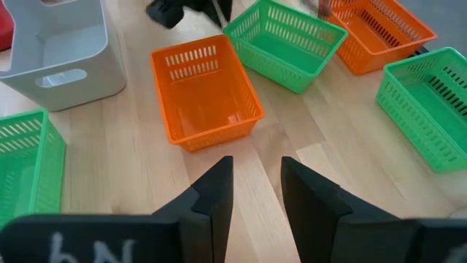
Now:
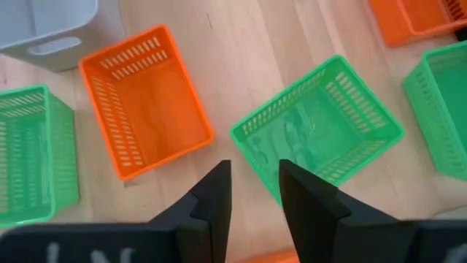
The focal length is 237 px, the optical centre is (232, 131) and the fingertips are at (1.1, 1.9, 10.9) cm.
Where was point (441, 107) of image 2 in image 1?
[415, 105]
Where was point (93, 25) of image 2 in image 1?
[101, 58]
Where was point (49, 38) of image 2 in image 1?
[59, 67]
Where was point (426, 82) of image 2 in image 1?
[395, 88]
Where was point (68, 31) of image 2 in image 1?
[77, 62]
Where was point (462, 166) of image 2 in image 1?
[460, 159]
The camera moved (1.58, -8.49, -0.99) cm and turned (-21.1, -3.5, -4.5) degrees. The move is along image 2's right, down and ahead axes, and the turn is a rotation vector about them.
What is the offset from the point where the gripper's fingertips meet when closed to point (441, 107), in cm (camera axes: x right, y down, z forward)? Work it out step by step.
Same point in image 1: (415, 105)
Lens distortion: small
Without the rotation = (415, 105) rotated by (21.1, 3.5, 4.5) degrees = (467, 23)
Disparity in y = 23 - 107 = -84 px
Pixels from centre = 23 - 131 = -108 px
Depth = (focal length · move down - pixels from centre · move ahead) / disparity = (237 · (-8.49) - (-108) · (-0.99)) / (-84) = (-2012.13 - 106.92) / (-84) = -2119.05 / (-84) = 25.2 cm
Right of the camera ≈ 22.5 cm
Down from the camera ≈ -2.6 cm
Offset = (right, down, depth) - fingertips = (22.5, -2.6, 25.2) - (1.1, 1.9, 10.9) = (21.4, -4.5, 14.3) cm
Would closing now pinch that exact spot? no
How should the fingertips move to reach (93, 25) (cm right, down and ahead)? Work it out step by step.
Same point in image 1: (101, 58)
Lens distortion: small
Without the rotation = (101, 58) rotated by (21.1, 3.5, 4.5) degrees = (104, -63)
Disparity in y = -63 - 25 = -88 px
Pixels from centre = -63 - 131 = -194 px
Depth = (focal length · move down - pixels from centre · move ahead) / disparity = (237 · (-8.49) - (-194) · (-0.99)) / (-88) = (-2012.13 - 192.06) / (-88) = -2204.19 / (-88) = 25.0 cm
Right of the camera ≈ -14.9 cm
Down from the camera ≈ -11.2 cm
Offset = (right, down, depth) - fingertips = (-14.9, -11.2, 25.0) - (1.1, 1.9, 10.9) = (-16.0, -13.1, 14.1) cm
Would closing now pinch that exact spot? no
